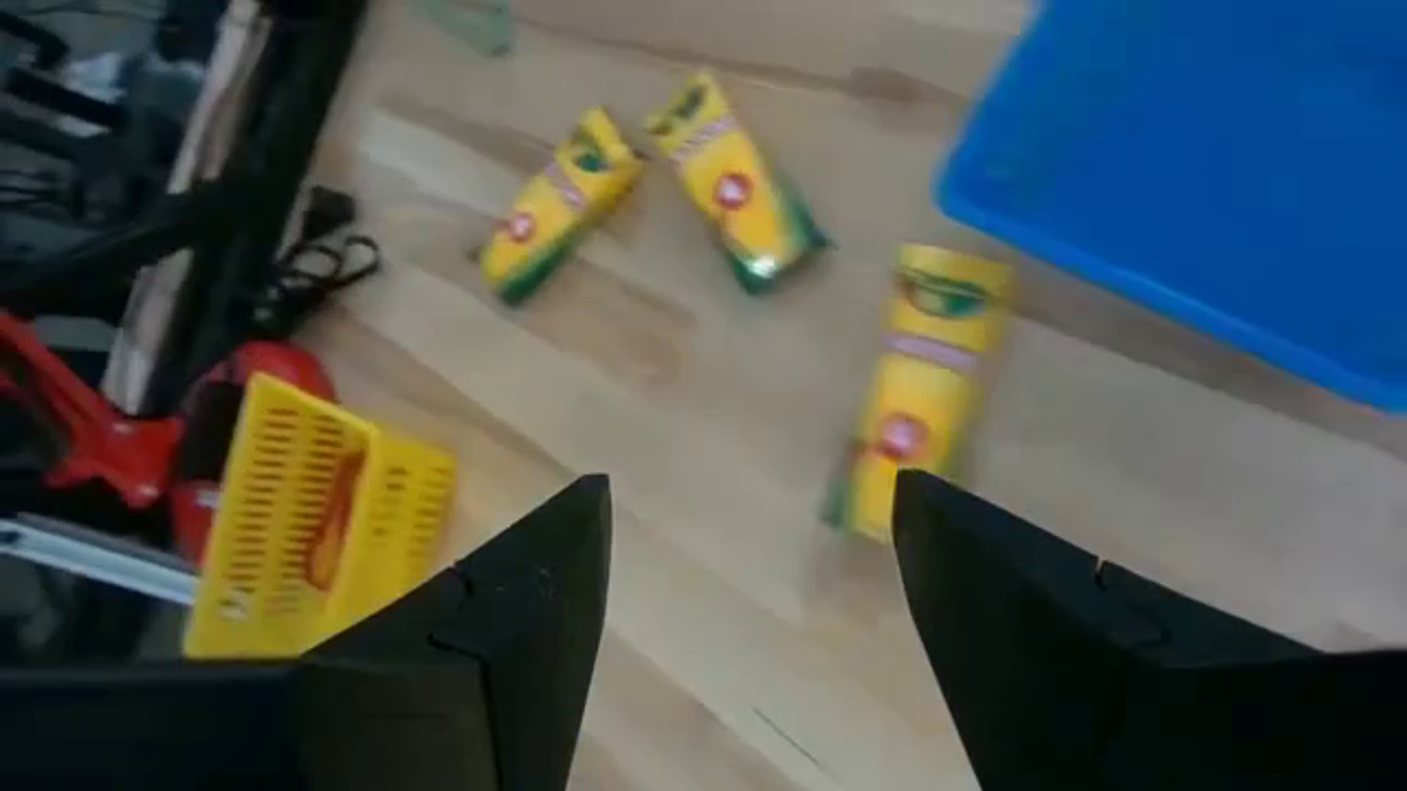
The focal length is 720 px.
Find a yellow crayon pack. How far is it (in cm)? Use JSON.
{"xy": [750, 201], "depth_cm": 26.3}
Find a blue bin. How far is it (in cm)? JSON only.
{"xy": [1179, 157], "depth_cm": 21.1}
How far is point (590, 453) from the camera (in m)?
0.318
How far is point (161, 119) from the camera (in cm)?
209.1
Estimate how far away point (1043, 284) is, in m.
0.230
